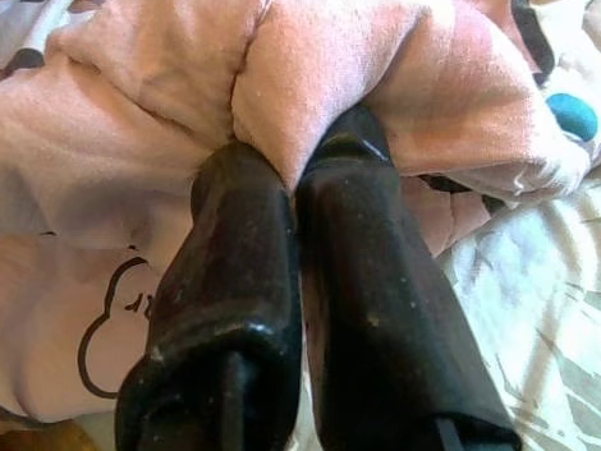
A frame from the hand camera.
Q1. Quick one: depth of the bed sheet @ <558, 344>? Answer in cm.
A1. Around 30.7 cm.

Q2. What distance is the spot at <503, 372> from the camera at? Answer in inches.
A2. The depth is 11.7 in.

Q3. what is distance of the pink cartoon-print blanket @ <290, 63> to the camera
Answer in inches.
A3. Close to 3.0 in.

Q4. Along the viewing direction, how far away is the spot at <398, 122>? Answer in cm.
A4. About 10.0 cm.

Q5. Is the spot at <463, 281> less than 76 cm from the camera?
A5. Yes.

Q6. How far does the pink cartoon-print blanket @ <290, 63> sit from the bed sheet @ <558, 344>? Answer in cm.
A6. Roughly 29.1 cm in a straight line.

